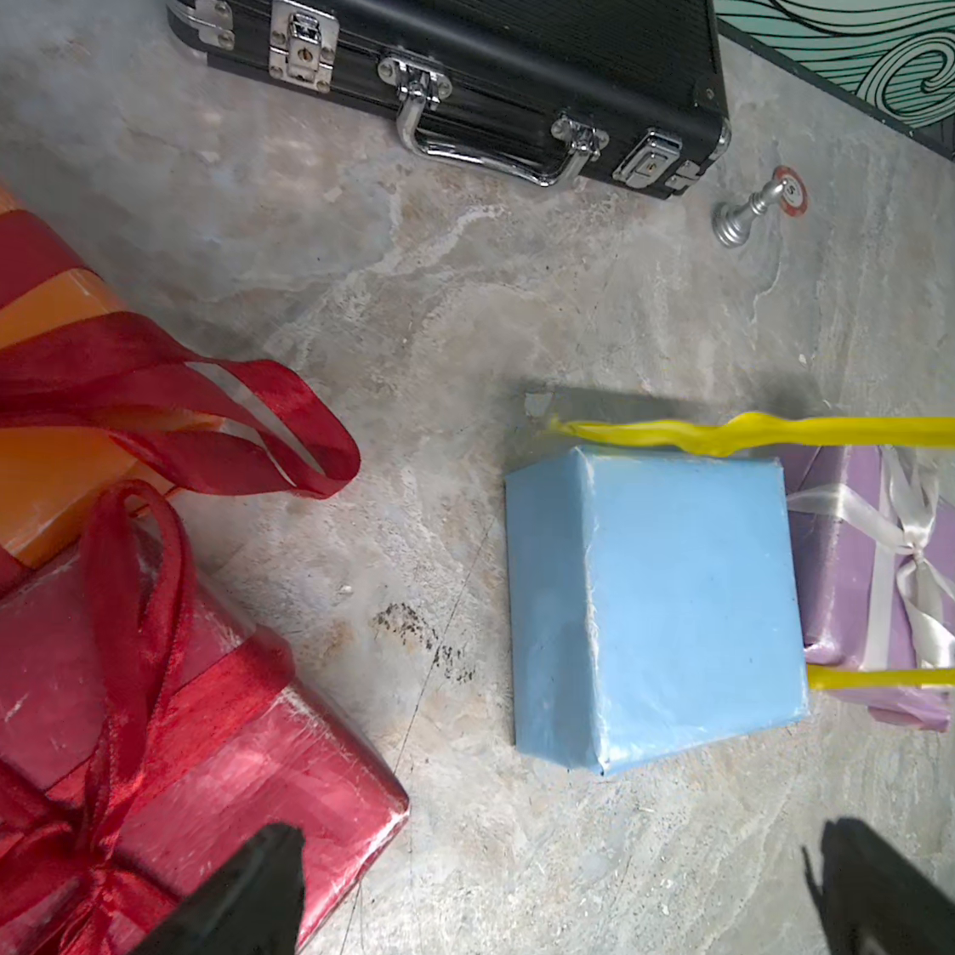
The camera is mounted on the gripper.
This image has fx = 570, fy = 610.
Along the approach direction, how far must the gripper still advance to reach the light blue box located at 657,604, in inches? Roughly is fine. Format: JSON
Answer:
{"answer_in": 6}
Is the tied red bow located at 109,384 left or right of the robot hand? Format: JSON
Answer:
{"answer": "left"}
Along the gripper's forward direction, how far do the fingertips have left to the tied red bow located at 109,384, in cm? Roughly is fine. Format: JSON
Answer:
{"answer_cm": 10}
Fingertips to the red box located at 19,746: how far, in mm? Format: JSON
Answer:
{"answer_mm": 156}
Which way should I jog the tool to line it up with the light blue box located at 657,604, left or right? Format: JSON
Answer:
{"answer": "right"}
